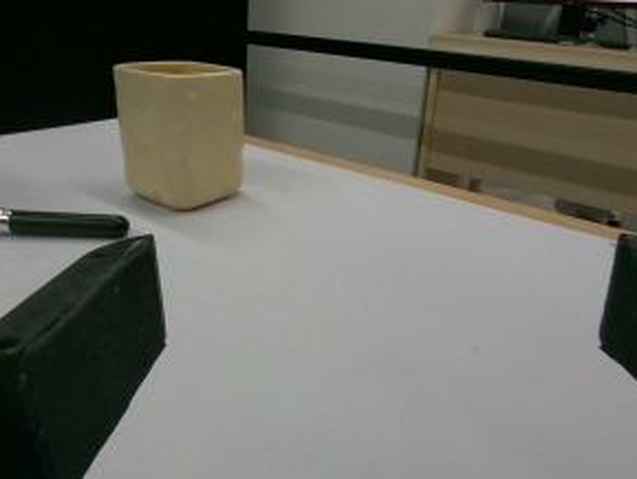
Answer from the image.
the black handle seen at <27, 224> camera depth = 0.33 metres.
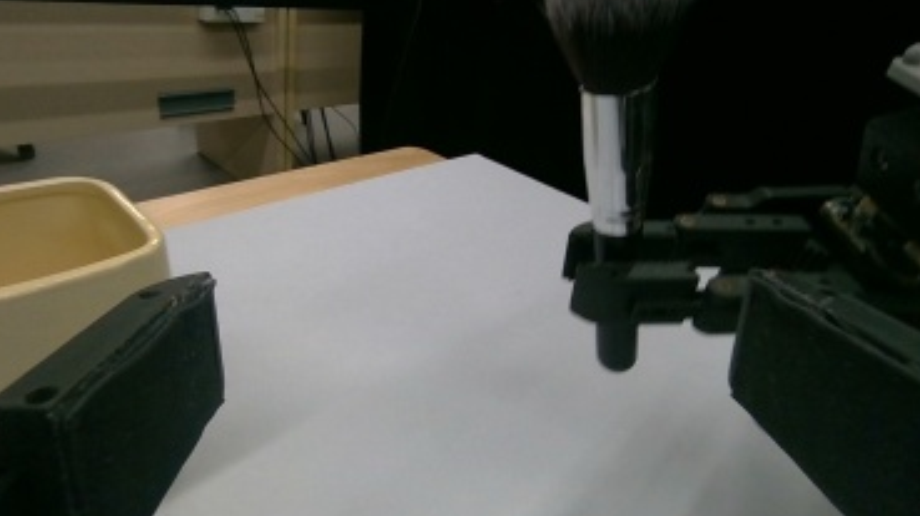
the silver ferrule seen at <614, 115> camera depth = 0.15 metres.
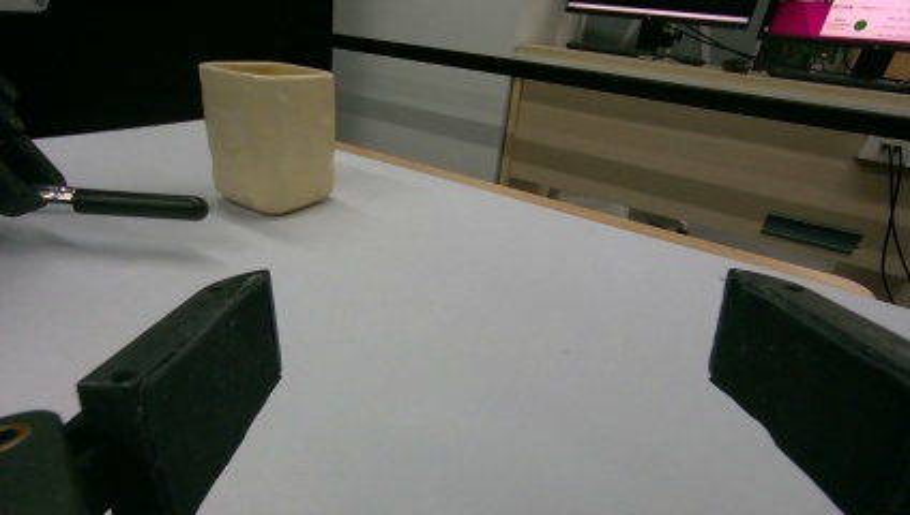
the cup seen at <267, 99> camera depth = 0.34 metres.
